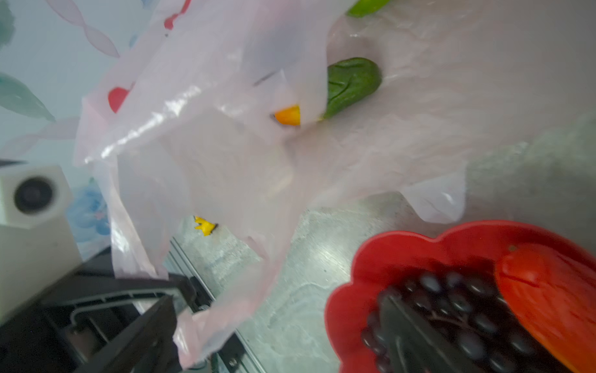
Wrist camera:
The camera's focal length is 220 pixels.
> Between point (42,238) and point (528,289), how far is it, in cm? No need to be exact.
~30 cm
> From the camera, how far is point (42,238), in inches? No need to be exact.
~5 in
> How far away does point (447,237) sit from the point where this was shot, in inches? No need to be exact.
~7 in
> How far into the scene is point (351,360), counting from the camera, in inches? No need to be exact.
~10 in
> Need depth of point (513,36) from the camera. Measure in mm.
~189 mm
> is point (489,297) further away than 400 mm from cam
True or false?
false
